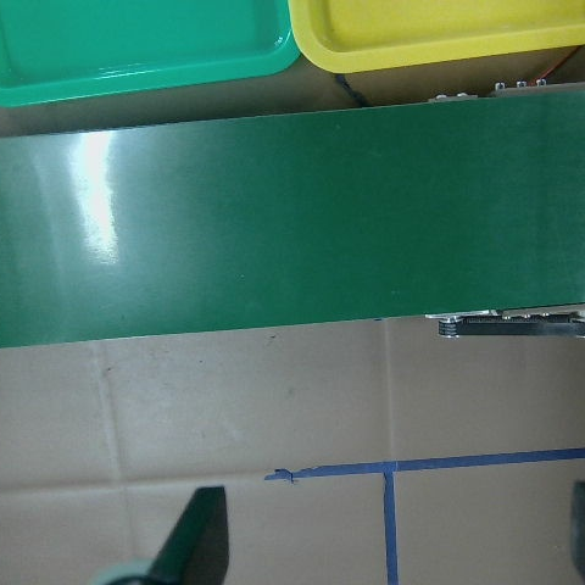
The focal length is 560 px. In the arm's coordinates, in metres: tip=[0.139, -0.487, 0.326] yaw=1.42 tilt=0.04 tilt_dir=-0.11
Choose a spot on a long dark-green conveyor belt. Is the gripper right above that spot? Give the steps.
Long dark-green conveyor belt: at (445, 207)
Spot straight below the gripper: (369, 309)
Offset right in the picture ≈ 0.053 m
Offset up in the picture ≈ 0.085 m
Picture right, in the arm's axes = (cos(yaw), sin(yaw)) = (cos(1.42), sin(1.42)) = (0.150, 0.989)
Picture up, in the arm's axes = (-sin(yaw), cos(yaw)) = (-0.989, 0.150)
Move = offset right × picture right + offset up × picture up = 0.053 × (0.150, 0.989) + 0.085 × (-0.989, 0.150) = (-0.076, 0.065) m
New position = tip + move = (0.139, -0.487) + (-0.076, 0.065) = (0.063, -0.422) m
Distance to move = √((-0.076)² + 0.065²) = 0.100 m
Lined up (within 0.02 m)? 0.100 ≥ 0.02, so no
